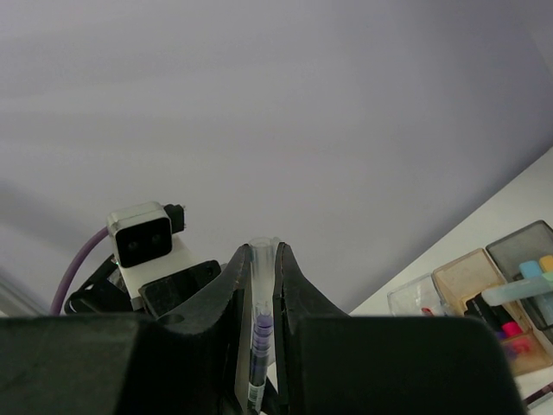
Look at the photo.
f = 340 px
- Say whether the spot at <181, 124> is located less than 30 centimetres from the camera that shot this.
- nope
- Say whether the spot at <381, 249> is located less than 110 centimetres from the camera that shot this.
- yep
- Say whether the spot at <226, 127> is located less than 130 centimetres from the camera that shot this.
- yep
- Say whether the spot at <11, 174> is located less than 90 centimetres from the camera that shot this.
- yep
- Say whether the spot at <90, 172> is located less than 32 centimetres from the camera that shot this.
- nope
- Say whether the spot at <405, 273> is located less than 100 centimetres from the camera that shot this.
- yep
